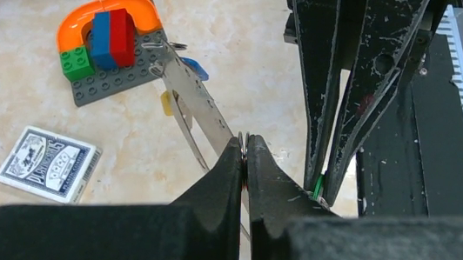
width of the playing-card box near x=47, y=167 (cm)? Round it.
About 7 cm, judging by the image.

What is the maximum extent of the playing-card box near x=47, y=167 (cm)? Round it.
9 cm, roughly.

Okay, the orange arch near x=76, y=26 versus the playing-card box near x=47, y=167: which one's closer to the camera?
The nearer one is the playing-card box.

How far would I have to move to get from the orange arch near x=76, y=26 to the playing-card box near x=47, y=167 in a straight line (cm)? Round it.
About 18 cm.

